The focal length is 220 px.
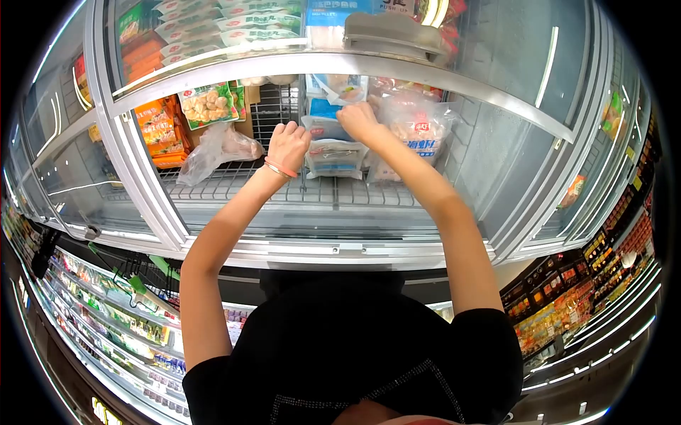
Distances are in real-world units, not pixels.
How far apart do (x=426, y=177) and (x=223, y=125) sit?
0.580 meters

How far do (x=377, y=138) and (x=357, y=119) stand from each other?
6.6 centimetres

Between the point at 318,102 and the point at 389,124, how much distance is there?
18.6cm

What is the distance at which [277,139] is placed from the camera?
36.8 centimetres

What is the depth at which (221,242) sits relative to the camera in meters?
0.282

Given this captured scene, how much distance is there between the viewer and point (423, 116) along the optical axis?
462 mm

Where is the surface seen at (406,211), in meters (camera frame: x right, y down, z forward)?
(0.198, -0.003, 0.594)

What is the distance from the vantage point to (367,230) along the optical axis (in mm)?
600

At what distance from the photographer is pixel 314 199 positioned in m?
0.595

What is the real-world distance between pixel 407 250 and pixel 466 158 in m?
0.293

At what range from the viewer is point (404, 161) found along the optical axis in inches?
13.07

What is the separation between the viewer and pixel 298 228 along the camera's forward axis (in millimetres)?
577

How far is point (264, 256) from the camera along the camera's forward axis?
373 mm

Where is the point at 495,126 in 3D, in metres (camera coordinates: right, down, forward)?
(0.343, -0.187, 0.353)

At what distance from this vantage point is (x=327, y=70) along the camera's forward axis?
0.171 meters

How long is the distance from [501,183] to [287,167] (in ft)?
1.398

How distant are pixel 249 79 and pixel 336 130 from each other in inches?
11.14

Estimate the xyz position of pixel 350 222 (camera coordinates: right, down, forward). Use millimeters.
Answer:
(38, 27, 587)
